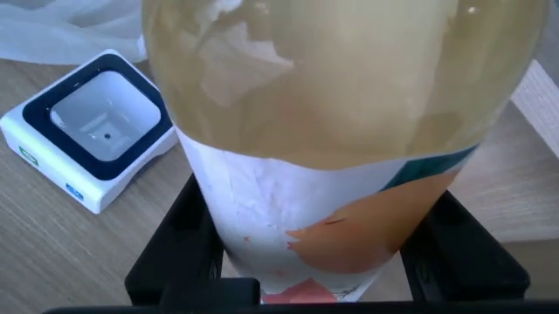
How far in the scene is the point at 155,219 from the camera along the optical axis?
10.83 inches

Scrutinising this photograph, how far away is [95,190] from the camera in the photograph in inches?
9.06

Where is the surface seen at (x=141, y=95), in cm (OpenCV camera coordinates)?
(-12.8, -5.5, 26.5)

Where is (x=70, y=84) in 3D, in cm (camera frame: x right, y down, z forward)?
(-16.9, -5.7, 23.0)

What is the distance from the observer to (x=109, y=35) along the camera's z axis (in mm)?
288

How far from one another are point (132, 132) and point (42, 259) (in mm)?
121

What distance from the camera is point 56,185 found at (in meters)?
0.24

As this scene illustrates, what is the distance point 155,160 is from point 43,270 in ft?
0.41

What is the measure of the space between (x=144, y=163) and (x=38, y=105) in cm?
9.0

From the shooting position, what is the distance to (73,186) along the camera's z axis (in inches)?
9.04

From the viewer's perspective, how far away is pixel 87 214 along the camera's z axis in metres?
0.25

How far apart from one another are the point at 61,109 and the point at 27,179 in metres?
0.07

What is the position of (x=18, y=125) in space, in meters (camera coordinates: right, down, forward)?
(-0.188, -0.021, 0.205)

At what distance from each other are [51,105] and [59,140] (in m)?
0.03

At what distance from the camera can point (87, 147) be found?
227 mm

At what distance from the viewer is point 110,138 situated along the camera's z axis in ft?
0.79

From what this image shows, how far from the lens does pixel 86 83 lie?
23.9cm
